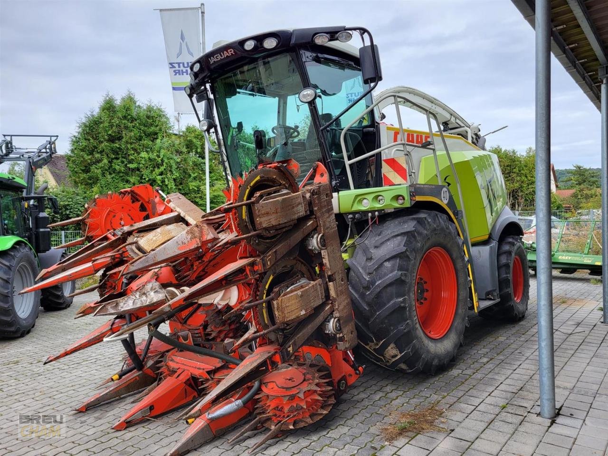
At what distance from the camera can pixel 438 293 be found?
13.3ft

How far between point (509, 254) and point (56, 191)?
15302mm

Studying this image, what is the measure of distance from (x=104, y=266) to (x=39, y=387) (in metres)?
1.94

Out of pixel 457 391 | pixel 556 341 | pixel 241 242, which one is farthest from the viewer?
pixel 556 341

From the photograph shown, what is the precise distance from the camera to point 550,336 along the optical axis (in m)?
3.03

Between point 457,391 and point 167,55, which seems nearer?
point 457,391

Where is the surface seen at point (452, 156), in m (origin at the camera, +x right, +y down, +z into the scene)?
(1.71, -0.82, 5.22)

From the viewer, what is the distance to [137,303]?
260 cm

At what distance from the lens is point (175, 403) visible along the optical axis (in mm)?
3273

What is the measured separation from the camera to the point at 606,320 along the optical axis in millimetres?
5617

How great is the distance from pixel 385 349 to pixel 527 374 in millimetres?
1525

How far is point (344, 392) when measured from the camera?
317 cm

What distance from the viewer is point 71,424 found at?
3.29m

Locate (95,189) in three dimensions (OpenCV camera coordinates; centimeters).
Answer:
(-781, -143, 1700)

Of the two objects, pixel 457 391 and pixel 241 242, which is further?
pixel 457 391

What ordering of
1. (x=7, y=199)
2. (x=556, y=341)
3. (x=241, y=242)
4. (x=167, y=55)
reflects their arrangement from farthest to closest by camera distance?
(x=167, y=55) > (x=7, y=199) > (x=556, y=341) > (x=241, y=242)

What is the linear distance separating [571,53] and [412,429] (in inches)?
192

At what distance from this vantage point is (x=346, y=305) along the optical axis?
3.12m

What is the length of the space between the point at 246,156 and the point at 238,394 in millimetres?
2542

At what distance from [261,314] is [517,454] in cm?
167

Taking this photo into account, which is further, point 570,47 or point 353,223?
point 570,47

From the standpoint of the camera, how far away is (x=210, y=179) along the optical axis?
66.2ft

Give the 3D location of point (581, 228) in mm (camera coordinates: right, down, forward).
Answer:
(6523, 6, 10648)
